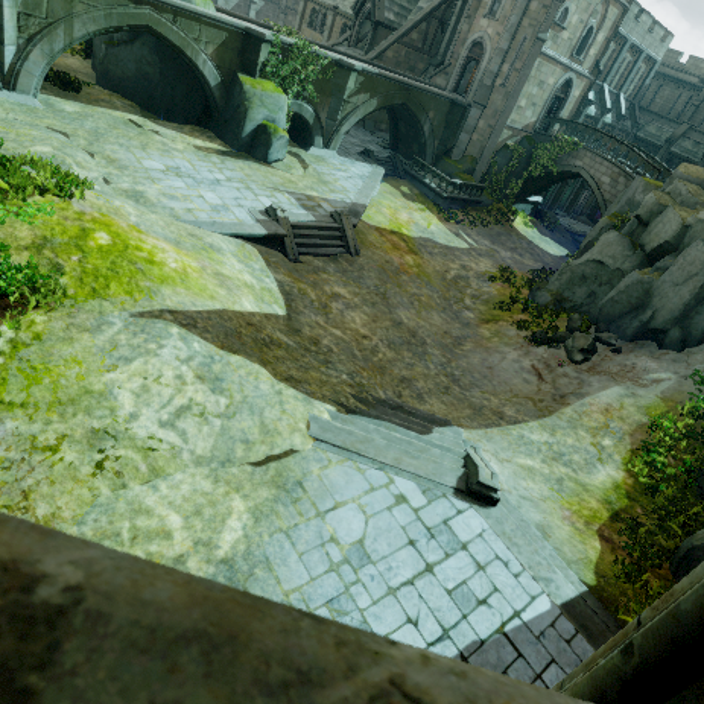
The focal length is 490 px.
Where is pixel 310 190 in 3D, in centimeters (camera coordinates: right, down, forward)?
(-180, -737, 2186)

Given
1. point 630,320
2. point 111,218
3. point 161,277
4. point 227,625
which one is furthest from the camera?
point 630,320

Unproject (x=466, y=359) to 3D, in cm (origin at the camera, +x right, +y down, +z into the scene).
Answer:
(413, 23, 1717)

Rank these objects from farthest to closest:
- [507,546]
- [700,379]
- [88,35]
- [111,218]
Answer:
[88,35] > [700,379] > [111,218] > [507,546]

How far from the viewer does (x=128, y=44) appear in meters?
21.8

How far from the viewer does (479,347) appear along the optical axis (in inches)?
710

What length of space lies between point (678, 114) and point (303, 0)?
36465 mm

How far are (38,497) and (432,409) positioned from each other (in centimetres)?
934

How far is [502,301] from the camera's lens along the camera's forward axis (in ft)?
70.7

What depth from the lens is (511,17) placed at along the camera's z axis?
28.3 m

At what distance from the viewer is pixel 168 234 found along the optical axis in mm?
13980

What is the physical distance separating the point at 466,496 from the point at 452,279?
1466cm

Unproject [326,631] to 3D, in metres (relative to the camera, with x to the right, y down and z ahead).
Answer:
(-0.02, 0.28, 0.51)

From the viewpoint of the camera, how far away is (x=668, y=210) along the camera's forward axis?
1805cm

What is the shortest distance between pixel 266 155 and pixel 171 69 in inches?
216

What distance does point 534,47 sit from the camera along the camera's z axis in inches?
1087

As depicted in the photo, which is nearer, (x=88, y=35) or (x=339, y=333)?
(x=339, y=333)

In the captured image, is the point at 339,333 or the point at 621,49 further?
the point at 621,49

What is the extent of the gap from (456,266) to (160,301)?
16852mm

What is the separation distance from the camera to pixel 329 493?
30.3 feet

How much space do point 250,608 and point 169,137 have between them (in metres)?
24.1

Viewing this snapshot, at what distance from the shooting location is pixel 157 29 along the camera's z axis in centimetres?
1953

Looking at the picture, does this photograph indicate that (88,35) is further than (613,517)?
Yes
